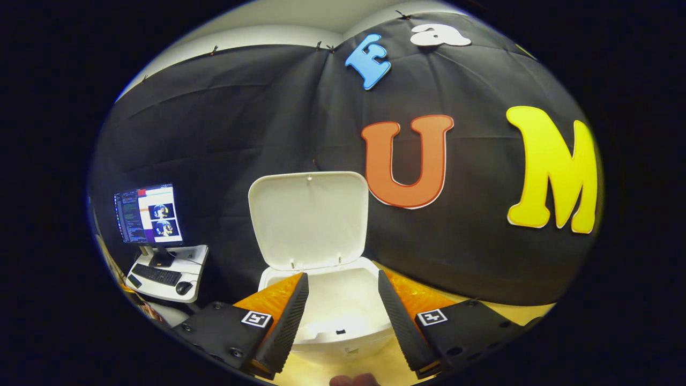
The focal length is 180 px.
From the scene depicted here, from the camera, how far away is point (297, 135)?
73.7 cm

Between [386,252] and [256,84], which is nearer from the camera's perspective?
[386,252]

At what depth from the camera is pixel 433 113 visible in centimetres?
34.6

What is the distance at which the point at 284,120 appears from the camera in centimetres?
68.6

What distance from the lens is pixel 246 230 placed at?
85.0 cm

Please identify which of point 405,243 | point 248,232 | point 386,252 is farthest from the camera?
point 248,232

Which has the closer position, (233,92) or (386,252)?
(386,252)

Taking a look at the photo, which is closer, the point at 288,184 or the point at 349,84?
the point at 288,184

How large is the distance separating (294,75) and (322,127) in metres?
0.397

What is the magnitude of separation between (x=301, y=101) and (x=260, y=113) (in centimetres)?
21.3

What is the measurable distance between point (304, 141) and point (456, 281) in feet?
2.866

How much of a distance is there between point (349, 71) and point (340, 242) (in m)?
0.796

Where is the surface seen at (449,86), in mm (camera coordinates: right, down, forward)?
(277, -328, 285)

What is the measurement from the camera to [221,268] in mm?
781

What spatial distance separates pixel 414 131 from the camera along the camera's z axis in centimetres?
40.6

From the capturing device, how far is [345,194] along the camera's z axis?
10.37 inches

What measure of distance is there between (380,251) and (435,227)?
23.8cm

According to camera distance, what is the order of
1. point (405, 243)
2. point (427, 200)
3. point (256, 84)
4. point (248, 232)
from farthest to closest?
1. point (248, 232)
2. point (256, 84)
3. point (405, 243)
4. point (427, 200)

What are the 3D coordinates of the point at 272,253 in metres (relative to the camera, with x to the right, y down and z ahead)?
(-0.121, 0.108, 0.263)

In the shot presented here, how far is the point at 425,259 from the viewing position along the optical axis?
0.434 metres

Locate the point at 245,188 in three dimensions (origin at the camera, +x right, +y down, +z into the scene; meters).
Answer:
(-0.482, -0.053, 0.743)

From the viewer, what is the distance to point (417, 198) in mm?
429

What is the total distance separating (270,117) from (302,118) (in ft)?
0.521
